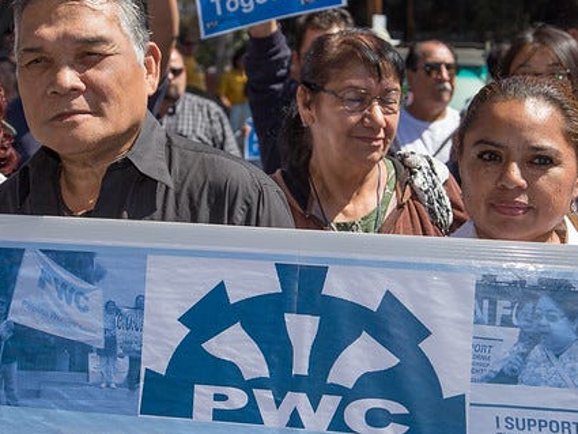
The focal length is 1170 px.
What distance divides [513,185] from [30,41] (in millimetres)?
1009

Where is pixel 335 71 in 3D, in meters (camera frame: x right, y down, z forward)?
(0.13, -0.41, 3.30)

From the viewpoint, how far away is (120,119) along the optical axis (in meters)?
2.24

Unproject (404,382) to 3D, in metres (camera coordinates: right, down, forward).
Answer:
(0.18, 0.26, 1.85)

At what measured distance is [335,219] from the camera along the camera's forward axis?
3266mm

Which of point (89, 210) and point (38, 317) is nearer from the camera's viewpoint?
point (38, 317)

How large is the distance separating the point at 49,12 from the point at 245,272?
2.26ft

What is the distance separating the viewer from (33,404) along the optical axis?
1.91 metres

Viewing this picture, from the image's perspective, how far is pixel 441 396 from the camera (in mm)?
1836

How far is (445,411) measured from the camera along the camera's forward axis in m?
1.83

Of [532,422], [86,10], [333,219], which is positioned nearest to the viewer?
[532,422]

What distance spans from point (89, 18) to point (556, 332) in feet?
3.38

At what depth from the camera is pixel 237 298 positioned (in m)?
1.89

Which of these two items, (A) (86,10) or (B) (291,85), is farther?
(B) (291,85)

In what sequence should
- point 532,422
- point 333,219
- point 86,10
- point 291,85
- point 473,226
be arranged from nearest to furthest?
1. point 532,422
2. point 86,10
3. point 473,226
4. point 333,219
5. point 291,85

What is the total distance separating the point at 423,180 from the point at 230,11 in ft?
5.94

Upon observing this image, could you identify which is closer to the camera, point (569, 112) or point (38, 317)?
point (38, 317)

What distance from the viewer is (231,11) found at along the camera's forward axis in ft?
16.0

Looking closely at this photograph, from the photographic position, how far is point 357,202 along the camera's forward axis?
10.9ft

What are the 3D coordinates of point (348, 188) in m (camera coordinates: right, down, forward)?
(0.17, -0.08, 3.33)

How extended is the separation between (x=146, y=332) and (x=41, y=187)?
0.66 meters

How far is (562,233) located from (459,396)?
0.84 metres

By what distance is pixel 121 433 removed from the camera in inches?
74.3
